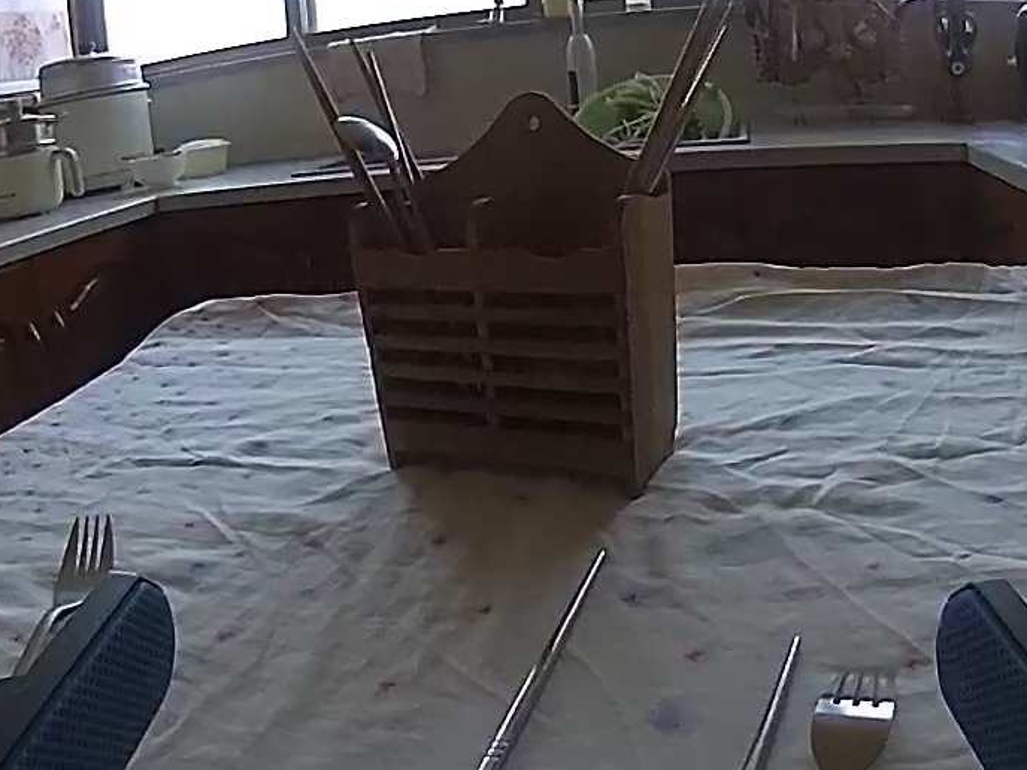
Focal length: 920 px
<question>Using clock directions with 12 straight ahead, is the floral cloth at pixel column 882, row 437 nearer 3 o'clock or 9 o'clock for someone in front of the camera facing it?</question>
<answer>9 o'clock</answer>
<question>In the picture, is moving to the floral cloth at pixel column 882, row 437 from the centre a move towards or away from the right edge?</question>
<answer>towards</answer>
